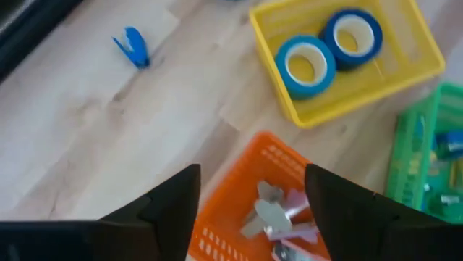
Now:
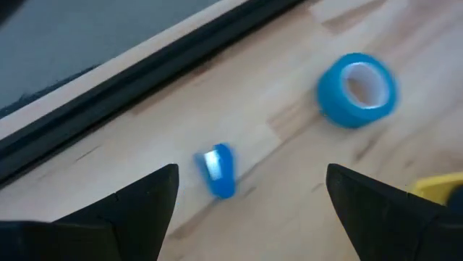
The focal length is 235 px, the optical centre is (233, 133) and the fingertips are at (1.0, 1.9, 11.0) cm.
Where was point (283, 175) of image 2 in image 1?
[185, 44]
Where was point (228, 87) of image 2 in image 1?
out of view
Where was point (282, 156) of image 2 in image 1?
[183, 31]
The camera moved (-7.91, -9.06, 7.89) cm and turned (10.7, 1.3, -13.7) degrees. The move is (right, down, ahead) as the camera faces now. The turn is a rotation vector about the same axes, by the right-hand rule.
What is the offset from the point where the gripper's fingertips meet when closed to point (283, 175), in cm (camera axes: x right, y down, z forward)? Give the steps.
Match in image 1: (185, 44)
Lens distortion: small
Corrected for the turn = (185, 44) rotated by (-10.7, -1.3, 13.7) degrees = (199, 82)
Disparity in y = 82 - 175 = -93 px
Pixels from centre = 82 - 133 = -51 px
Depth = (focal length × move down - pixels from centre × move ahead) / disparity = (235 × (-9.06) - (-51) × 7.89) / (-93) = (-2129.1 - (-402.39)) / (-93) = -1726.71 / (-93) = 18.6 cm
Right of the camera = (x - centre x) × depth / focal length = (283 - 233) × 18.6 / 235 = 4.0 cm
Down from the camera = (y - centre y) × depth / focal length = (175 - 133) × 18.6 / 235 = 3.3 cm
Offset = (right, down, depth) - fingertips = (4.0, 3.3, 18.6) - (1.0, 1.9, 11.0) = (3.0, 1.4, 7.6) cm
If I closed now, would that point be between the fingertips? no
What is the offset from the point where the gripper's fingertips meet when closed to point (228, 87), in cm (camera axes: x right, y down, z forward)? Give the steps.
Match in image 1: out of view, so can't triangulate
Depth by eye ≈ 20.1 cm
Right of the camera = (x - centre x) × depth / focal length = (228 - 233) × 20.1 / 235 = -0.4 cm
Down from the camera = (y - centre y) × depth / focal length = (87 - 133) × 20.1 / 235 = -3.9 cm
Offset = (right, down, depth) - fingertips = (-0.4, -3.9, 20.1) - (1.0, 1.9, 11.0) = (-1.4, -5.8, 9.1) cm
If I closed now, would that point be between the fingertips? no
